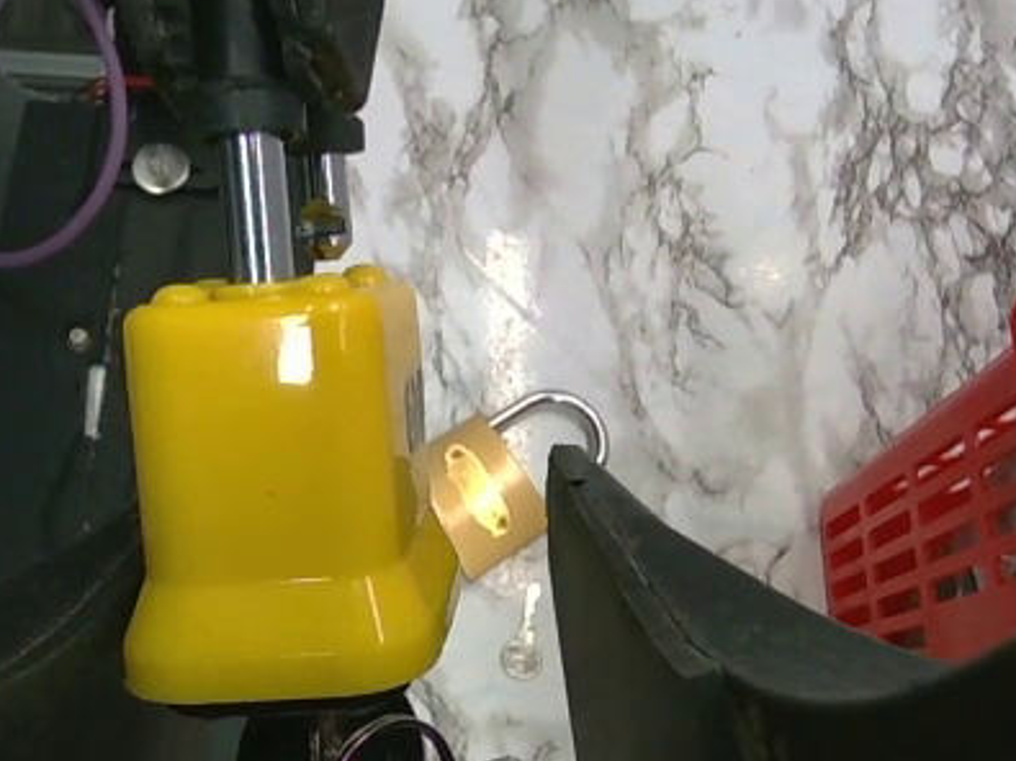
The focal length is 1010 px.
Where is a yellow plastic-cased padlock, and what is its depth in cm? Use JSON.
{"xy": [302, 572], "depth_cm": 8.5}
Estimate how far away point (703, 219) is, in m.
0.56
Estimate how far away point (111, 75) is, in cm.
53.5
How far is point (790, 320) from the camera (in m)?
0.54
